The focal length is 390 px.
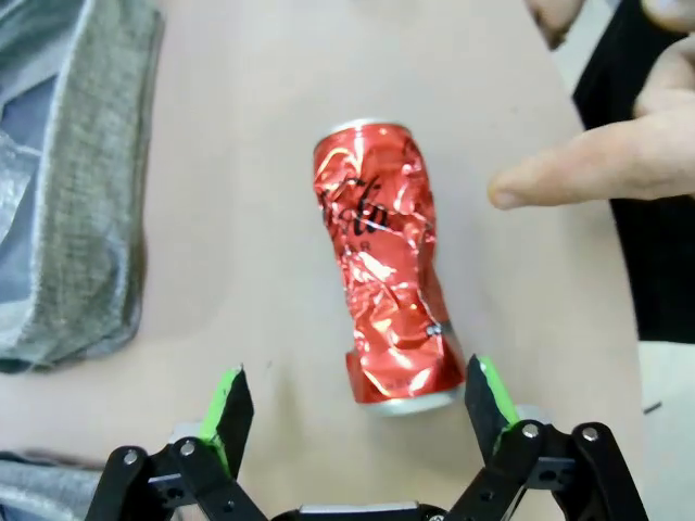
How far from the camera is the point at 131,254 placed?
0.683 ft

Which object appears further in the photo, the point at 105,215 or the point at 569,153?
the point at 105,215

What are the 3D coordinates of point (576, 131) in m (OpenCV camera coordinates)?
(0.142, -0.086, 0.208)

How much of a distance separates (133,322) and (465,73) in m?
0.252

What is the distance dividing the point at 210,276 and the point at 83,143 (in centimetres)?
10.3

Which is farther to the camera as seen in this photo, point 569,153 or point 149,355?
point 149,355

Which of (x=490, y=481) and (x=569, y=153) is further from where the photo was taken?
(x=569, y=153)

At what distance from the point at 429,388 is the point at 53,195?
7.23 inches

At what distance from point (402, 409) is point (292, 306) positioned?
8.5cm

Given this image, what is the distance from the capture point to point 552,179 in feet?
0.365

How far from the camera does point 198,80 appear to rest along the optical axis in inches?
9.54

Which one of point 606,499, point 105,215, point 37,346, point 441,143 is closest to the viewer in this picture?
point 606,499

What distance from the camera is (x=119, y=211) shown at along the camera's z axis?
201 millimetres

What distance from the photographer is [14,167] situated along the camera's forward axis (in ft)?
0.801

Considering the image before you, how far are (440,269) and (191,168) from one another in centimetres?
15.8

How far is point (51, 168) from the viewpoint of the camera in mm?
147

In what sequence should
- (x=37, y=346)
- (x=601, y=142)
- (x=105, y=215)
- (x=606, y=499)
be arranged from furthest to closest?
(x=105, y=215)
(x=37, y=346)
(x=601, y=142)
(x=606, y=499)

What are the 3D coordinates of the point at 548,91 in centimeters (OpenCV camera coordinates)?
(13.0, -11.5, 21.5)

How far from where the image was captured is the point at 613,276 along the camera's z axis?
0.188 metres

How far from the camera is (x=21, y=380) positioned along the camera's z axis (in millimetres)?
208

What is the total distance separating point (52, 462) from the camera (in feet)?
0.633

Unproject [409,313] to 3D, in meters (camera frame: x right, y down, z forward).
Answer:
(0.024, 0.016, 0.148)

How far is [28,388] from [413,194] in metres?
0.278
